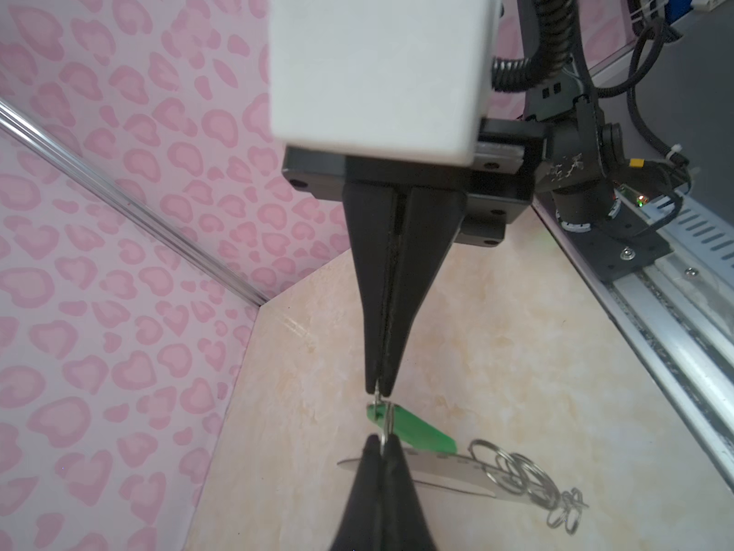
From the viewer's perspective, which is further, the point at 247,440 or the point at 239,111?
the point at 239,111

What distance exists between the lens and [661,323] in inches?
11.26

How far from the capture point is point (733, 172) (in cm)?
31.5

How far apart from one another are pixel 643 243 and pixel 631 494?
9.18 inches

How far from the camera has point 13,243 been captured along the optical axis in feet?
1.83

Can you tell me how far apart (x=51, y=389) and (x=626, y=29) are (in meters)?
1.13

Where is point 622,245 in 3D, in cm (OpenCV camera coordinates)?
(29.1, -3.2, 33.8)

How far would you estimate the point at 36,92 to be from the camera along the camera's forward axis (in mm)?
606

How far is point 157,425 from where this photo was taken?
1.980ft

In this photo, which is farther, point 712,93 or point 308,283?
point 308,283

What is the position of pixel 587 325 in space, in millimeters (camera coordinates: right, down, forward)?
(241, 51, 325)

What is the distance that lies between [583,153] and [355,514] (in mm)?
358

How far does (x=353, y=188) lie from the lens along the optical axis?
4.40 inches

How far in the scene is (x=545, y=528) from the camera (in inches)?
10.12

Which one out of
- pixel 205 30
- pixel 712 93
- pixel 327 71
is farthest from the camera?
pixel 205 30

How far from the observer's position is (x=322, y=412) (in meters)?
0.50

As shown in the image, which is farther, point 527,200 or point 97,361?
point 97,361

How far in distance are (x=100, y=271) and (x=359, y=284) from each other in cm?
74.5

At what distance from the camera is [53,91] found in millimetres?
605

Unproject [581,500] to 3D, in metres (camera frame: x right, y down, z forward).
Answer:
(0.181, 0.177, 0.253)

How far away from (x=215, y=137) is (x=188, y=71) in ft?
0.37

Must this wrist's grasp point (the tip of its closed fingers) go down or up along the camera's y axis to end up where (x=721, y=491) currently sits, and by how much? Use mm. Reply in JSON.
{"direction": "down", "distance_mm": 93}

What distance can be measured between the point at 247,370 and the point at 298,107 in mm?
779

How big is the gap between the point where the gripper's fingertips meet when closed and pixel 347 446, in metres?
0.38

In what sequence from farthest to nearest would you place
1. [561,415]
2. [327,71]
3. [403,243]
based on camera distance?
1. [561,415]
2. [403,243]
3. [327,71]

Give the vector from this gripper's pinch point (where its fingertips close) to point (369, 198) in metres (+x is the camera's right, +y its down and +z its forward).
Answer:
(-0.002, -0.077, 0.017)

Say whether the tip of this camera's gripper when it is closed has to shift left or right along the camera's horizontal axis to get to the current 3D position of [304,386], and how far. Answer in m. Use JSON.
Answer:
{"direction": "left", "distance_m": 0.116}
